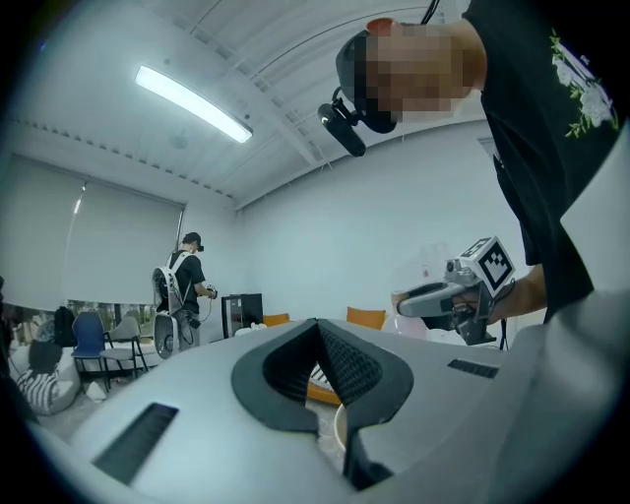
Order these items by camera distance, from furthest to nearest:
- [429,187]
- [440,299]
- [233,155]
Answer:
[233,155] > [429,187] > [440,299]

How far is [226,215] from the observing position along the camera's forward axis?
9.305 ft

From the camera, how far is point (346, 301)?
172.3 centimetres

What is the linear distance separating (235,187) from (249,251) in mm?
1287

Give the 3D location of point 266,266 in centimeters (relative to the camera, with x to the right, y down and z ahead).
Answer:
(-84.0, 32.3, 246.2)

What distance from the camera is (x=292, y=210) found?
2.355 meters

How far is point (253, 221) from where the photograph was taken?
9.251 feet

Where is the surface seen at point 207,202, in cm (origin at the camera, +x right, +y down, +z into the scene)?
(-211.3, -88.6, 246.6)

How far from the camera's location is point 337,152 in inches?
73.35

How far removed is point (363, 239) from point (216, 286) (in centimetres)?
264.8

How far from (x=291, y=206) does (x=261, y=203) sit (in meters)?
0.831

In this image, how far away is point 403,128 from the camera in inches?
56.26

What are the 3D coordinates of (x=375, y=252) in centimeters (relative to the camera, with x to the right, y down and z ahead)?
(70.0, 5.8, 165.0)

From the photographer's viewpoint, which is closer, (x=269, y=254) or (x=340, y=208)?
(x=340, y=208)

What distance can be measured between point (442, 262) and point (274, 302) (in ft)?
7.446

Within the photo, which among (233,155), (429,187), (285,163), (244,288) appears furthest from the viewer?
(244,288)

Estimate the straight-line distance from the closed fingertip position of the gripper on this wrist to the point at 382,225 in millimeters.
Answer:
1758

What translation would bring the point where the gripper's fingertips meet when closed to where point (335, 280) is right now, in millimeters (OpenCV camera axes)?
(244, 359, 1727)

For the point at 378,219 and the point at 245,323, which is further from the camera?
the point at 245,323

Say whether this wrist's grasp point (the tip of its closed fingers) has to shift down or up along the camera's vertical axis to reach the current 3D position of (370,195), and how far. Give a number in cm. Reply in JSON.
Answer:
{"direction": "up", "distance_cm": 71.9}

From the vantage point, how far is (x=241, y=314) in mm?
1951

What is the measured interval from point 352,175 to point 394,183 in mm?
579

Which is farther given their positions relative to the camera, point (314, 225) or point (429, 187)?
point (314, 225)

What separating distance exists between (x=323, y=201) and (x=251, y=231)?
160.0 cm

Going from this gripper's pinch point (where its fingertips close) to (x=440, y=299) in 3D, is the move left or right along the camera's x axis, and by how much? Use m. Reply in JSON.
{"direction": "right", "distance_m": 0.164}

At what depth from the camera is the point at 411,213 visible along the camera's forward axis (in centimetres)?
149.9

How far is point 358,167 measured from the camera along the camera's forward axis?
6.229 ft
